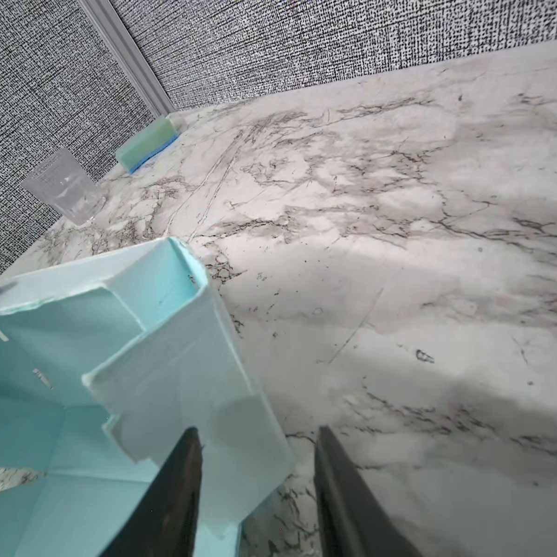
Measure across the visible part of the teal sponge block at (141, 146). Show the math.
Real size ≈ 11.1 cm
Edges: (120, 163), (172, 124)
Apparent size = √((172 − 120)² + (163 − 124)²) = 65 px
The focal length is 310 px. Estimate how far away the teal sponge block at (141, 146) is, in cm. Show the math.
Depth = focal length × real size ÷ apparent size = 310 × 11.1 ÷ 65 = 52.9 cm
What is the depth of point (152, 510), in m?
0.064
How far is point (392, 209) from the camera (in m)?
0.220
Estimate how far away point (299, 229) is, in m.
0.254
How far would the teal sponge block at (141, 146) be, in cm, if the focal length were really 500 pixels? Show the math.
Depth = focal length × real size ÷ apparent size = 500 × 11.1 ÷ 65 = 85.4 cm
